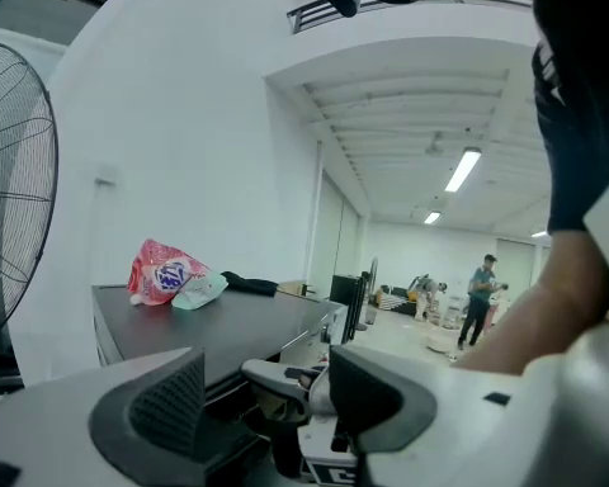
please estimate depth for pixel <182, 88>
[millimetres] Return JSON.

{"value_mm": 735}

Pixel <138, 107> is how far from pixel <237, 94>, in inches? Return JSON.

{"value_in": 29}

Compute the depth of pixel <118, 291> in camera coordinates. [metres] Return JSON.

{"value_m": 0.36}

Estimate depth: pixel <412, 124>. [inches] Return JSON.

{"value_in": 78}

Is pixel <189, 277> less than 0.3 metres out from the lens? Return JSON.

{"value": false}

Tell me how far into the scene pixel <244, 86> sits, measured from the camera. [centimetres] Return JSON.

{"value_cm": 113}

